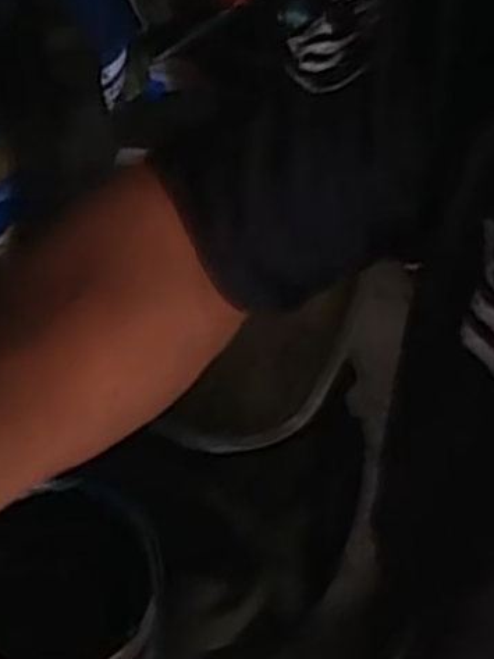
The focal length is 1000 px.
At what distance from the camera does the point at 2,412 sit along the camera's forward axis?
0.30 metres

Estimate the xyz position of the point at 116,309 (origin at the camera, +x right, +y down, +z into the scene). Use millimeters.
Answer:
(-47, -7, 357)

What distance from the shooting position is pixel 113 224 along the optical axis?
367mm

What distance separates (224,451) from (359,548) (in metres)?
0.10

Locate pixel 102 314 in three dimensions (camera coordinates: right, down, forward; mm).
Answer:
(-51, -5, 351)

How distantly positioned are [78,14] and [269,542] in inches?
17.45

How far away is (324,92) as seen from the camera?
0.34m

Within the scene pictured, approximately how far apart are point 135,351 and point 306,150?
0.317ft

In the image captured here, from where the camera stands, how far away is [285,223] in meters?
0.38

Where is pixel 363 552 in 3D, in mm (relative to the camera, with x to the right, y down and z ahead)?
(69, 132, 625)

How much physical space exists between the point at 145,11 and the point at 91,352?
0.49m

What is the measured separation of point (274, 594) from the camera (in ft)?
1.87

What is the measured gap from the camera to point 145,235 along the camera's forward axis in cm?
37.1

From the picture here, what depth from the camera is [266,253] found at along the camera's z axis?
0.39 m

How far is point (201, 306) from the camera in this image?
0.40 metres

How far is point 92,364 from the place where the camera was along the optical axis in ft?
1.15
